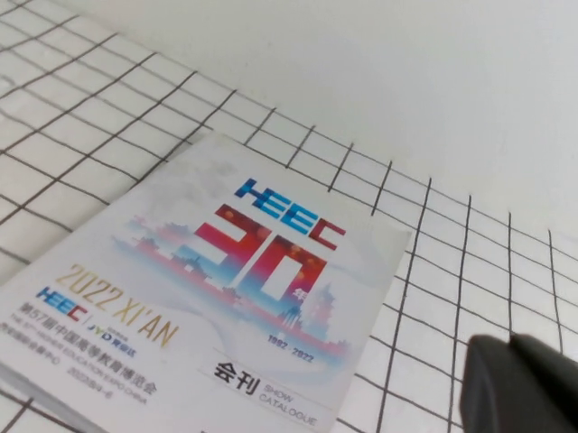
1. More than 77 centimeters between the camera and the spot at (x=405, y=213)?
No.
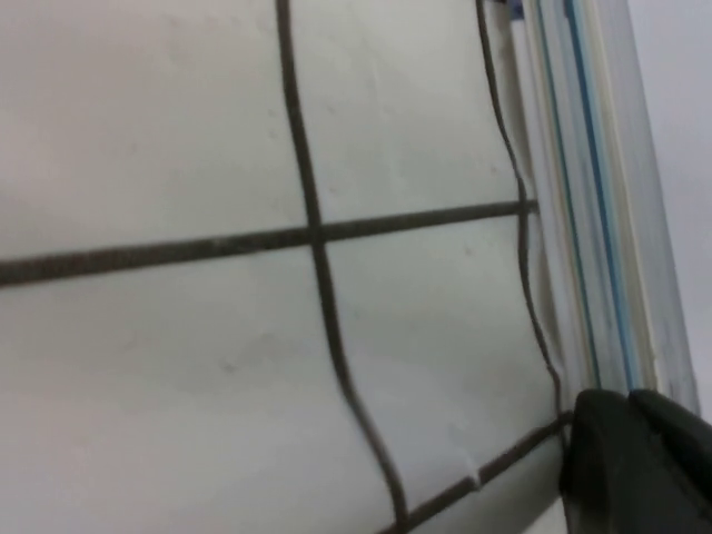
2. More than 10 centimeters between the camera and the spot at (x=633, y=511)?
No.
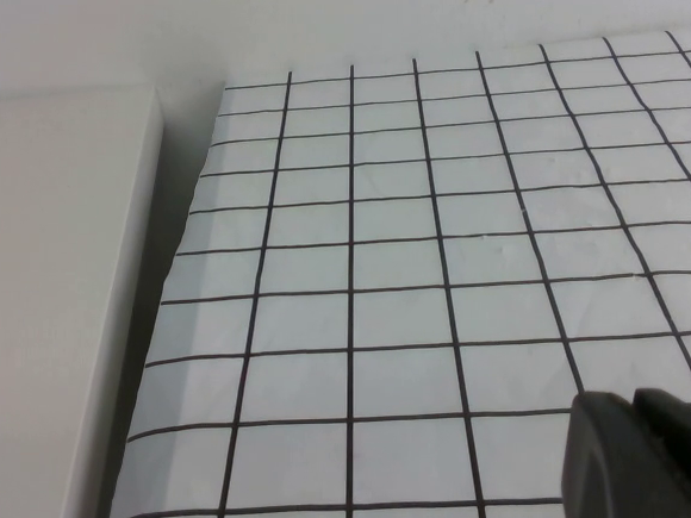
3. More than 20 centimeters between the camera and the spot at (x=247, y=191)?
Yes.
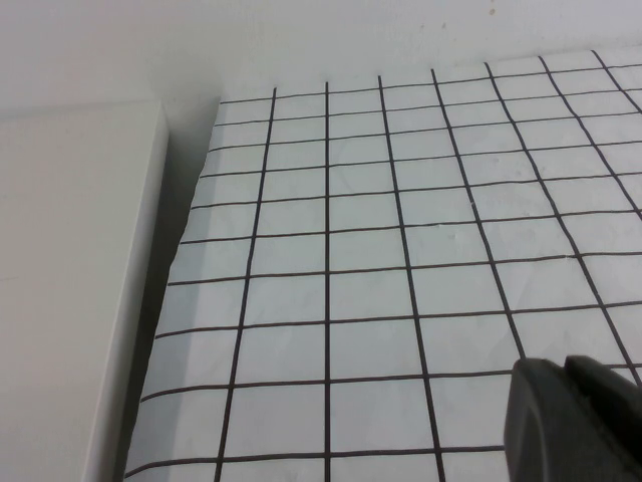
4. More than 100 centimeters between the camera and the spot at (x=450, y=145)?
No.
